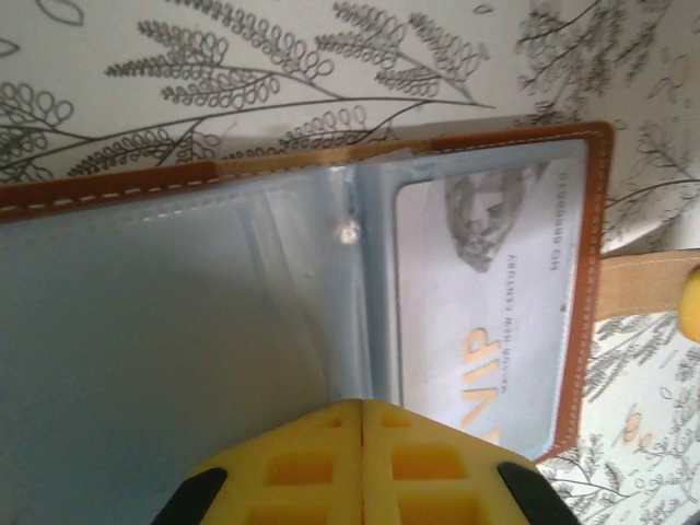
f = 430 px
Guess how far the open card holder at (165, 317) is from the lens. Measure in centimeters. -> 7.1 cm.
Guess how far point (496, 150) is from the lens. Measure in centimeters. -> 8.9 cm.
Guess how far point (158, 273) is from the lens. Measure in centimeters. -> 6.9 cm.
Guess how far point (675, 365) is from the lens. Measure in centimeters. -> 17.8 cm.
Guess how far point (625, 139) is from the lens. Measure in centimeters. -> 12.1 cm.
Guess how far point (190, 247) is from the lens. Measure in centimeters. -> 7.0 cm.
